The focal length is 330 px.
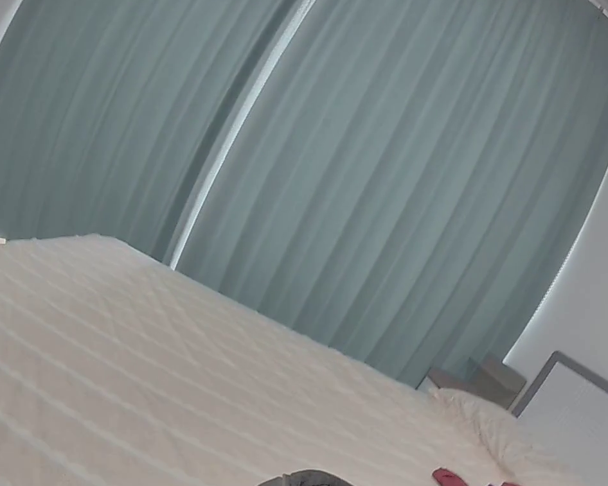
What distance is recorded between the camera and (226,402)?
58.9 cm

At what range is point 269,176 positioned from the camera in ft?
4.95

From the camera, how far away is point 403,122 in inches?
59.56

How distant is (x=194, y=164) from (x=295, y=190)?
0.48 metres

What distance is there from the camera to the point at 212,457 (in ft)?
1.41

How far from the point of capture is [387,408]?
934 mm

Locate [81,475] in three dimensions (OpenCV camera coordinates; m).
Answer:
(-0.269, 0.265, 0.284)

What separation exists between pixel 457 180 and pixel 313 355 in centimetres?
108.4

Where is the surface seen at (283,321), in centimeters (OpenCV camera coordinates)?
(-10.0, 37.5, 156.0)

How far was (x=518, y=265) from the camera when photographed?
1590 mm

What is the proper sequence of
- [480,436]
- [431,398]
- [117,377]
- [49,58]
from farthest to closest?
[49,58], [431,398], [480,436], [117,377]

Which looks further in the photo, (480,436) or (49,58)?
(49,58)

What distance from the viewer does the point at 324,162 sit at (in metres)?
1.51

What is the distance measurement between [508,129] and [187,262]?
1.71 metres

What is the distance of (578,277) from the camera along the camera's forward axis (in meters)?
1.42

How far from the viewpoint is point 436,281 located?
1.57 metres

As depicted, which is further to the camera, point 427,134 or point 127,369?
point 427,134

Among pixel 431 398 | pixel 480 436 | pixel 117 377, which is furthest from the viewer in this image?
pixel 431 398

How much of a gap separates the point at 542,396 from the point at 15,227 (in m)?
2.80

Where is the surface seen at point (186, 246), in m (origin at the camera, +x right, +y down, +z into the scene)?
(-0.551, 0.007, 1.521)

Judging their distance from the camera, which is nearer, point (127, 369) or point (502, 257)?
point (127, 369)

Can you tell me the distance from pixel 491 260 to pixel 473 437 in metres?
0.92

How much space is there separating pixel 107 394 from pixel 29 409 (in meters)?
0.13
